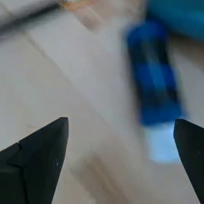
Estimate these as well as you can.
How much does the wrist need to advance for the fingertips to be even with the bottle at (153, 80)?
Looks like 3.8 cm.
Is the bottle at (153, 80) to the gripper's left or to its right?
Right, no doubt.
